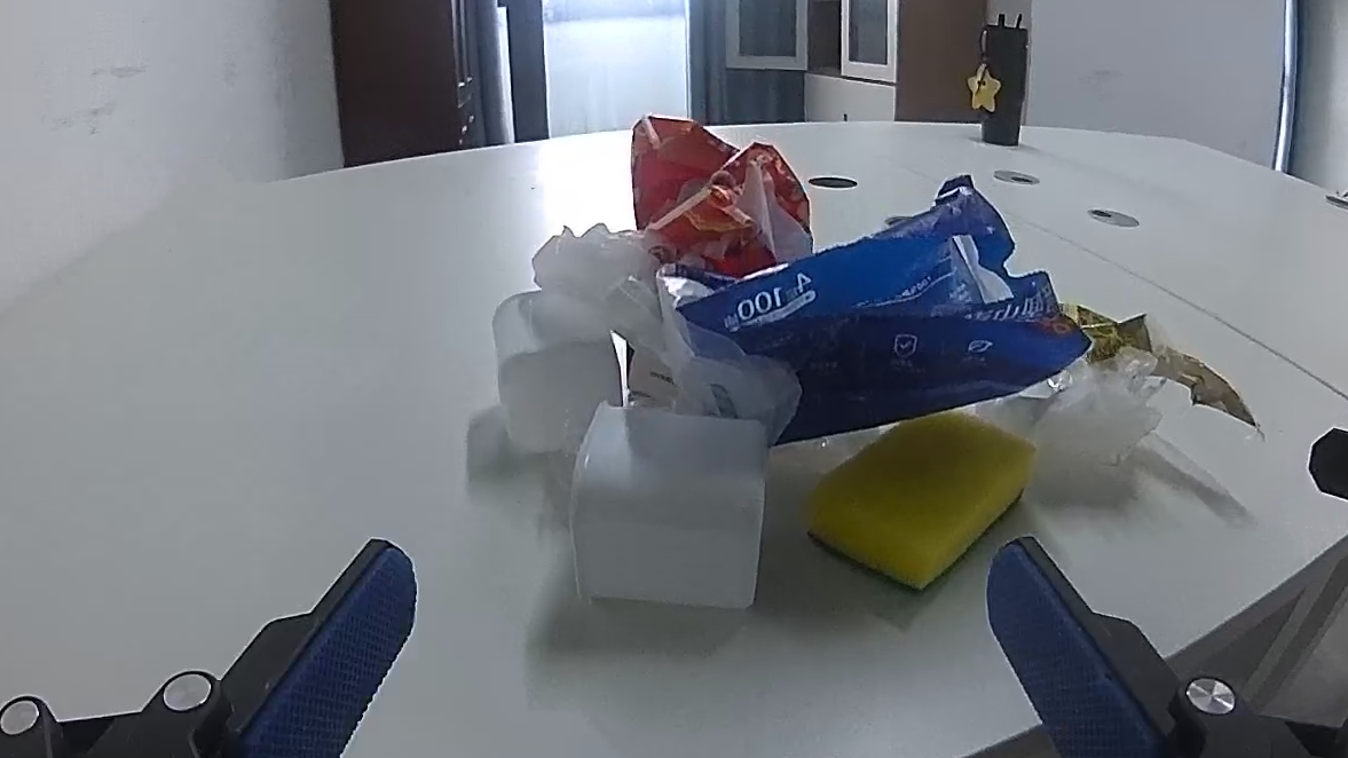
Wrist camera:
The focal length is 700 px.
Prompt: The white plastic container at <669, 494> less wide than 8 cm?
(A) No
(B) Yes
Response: B

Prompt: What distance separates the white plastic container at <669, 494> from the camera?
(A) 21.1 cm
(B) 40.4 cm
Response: A

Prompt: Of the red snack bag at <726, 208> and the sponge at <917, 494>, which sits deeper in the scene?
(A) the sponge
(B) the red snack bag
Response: B

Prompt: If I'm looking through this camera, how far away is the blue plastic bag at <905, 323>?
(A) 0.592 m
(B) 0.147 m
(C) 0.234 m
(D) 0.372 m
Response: C

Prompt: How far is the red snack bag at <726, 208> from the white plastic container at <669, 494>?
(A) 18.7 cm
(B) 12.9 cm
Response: B

